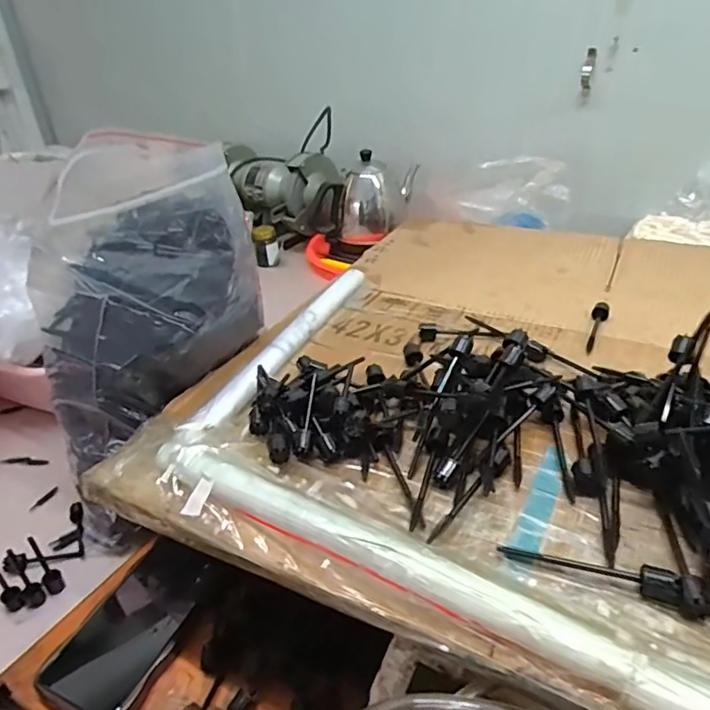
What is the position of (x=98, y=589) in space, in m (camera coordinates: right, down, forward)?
(-0.215, 0.196, 0.457)

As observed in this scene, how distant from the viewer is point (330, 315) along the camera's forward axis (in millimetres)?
540

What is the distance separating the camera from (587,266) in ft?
2.118

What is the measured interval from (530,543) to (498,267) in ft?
1.348

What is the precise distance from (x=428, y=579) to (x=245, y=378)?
22.8 centimetres

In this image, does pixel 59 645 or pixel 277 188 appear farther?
pixel 277 188

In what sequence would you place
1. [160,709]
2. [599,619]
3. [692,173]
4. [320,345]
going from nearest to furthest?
[599,619]
[160,709]
[320,345]
[692,173]

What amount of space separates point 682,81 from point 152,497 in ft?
2.888

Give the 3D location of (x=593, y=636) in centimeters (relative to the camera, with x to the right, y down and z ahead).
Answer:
(10.8, 12.7, 24.7)

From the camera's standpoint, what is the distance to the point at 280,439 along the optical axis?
370 mm

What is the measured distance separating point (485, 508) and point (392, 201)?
2.466ft

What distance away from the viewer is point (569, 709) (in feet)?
0.808

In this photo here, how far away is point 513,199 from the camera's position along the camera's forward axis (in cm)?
82.3

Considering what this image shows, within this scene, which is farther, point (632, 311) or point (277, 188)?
point (277, 188)

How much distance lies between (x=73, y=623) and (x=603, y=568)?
15.54 inches

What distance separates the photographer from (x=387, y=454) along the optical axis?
0.371m

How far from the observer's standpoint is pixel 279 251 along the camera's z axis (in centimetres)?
102.0

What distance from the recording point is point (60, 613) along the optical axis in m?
0.451

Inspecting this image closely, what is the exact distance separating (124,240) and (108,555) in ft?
0.929

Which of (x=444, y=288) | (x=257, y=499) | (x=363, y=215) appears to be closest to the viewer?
(x=257, y=499)

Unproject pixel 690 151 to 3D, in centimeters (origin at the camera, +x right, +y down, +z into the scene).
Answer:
(50.1, -30.4, 81.4)

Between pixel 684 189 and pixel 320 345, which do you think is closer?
pixel 320 345

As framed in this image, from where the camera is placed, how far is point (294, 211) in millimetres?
1005
